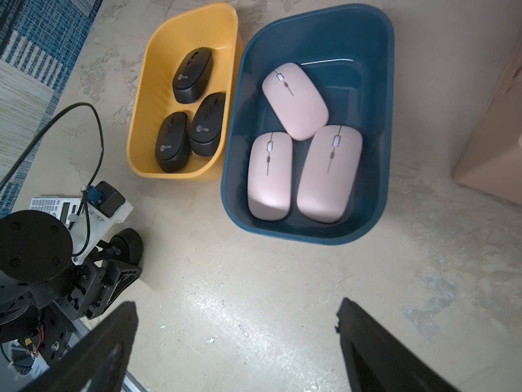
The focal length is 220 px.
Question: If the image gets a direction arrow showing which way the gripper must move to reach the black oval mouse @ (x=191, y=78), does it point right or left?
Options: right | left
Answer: left

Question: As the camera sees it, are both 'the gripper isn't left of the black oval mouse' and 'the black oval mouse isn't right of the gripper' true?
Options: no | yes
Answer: yes

